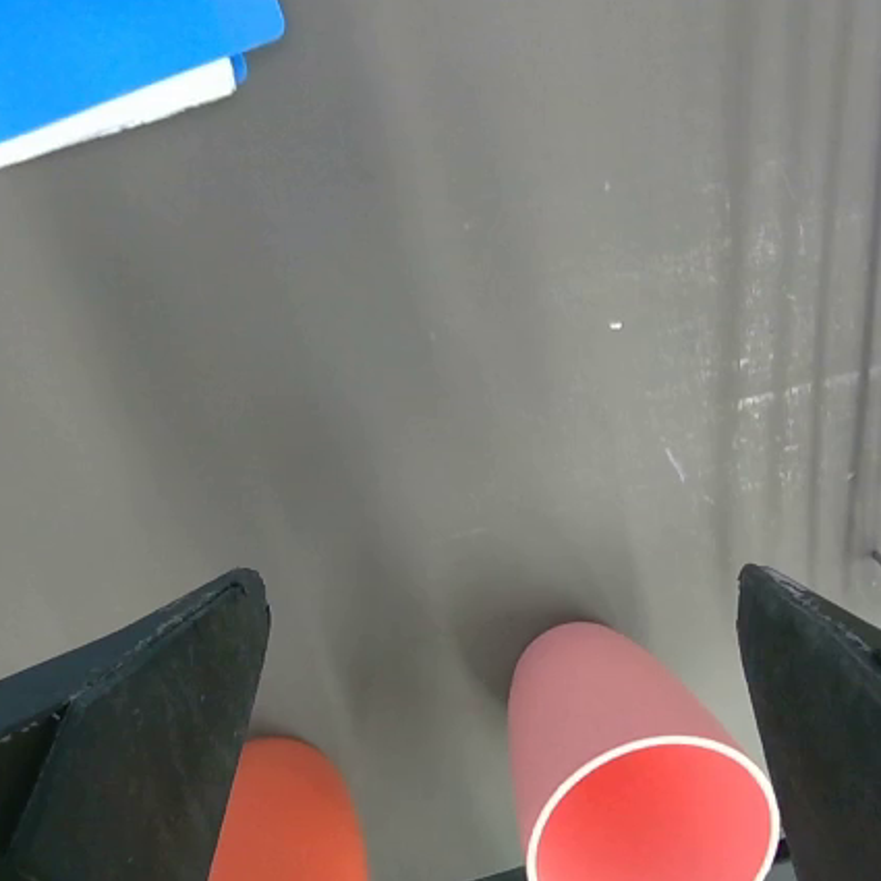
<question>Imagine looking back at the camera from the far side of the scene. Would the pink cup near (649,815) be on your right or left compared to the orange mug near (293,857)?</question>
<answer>left</answer>
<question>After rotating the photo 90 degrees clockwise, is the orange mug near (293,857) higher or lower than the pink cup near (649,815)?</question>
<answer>higher</answer>
